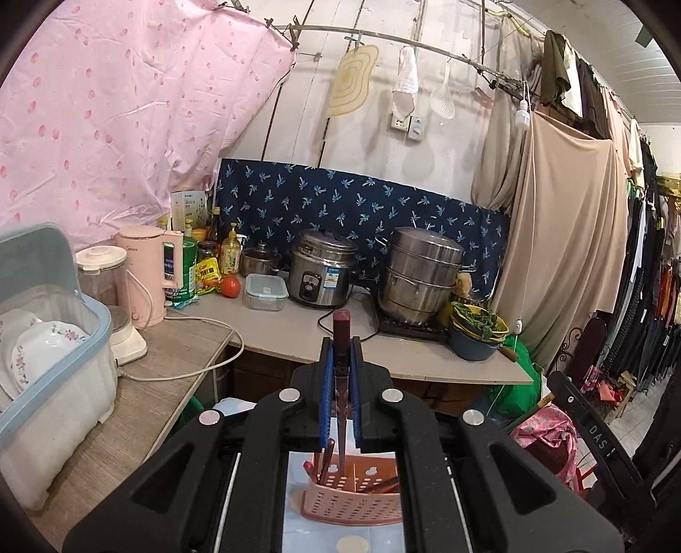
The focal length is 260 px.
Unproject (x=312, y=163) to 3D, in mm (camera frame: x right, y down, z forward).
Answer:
(-141, -546, 1184)

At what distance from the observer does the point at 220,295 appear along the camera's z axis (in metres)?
0.889

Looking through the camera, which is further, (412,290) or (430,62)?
(430,62)

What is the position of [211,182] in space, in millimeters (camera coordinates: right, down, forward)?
(-621, -447, 1087)

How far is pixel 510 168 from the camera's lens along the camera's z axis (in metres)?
1.019

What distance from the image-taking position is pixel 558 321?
1.052 meters

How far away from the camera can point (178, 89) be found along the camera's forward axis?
1.903 ft

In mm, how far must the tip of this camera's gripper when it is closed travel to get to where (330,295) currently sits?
840

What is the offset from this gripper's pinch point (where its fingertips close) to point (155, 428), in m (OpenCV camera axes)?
(-0.316, 0.224, 0.173)

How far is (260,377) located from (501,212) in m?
1.342

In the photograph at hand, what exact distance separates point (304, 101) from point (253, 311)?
1021mm

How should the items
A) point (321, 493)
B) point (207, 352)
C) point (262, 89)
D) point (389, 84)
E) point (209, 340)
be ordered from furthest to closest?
point (389, 84) → point (262, 89) → point (209, 340) → point (207, 352) → point (321, 493)

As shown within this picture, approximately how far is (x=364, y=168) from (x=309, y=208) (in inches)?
13.43

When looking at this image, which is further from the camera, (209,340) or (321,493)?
(209,340)

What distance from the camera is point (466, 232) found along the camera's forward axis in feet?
3.830

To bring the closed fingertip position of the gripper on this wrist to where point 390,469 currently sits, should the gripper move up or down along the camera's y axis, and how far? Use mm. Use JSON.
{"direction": "down", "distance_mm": 256}

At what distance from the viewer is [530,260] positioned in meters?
1.025

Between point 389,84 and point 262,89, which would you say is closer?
point 262,89

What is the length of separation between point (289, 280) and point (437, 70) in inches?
52.62

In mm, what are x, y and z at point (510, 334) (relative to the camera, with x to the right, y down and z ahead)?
(792, 273, 1023)

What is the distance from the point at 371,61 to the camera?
796 mm

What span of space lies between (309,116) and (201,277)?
2.950 feet

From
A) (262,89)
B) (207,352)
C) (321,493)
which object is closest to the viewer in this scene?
(321,493)

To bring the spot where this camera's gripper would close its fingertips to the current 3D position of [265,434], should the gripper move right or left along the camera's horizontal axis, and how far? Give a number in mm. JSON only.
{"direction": "left", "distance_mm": 20}

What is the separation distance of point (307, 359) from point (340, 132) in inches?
40.95

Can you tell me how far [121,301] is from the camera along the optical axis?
0.481 metres

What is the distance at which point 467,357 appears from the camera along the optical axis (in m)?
0.834
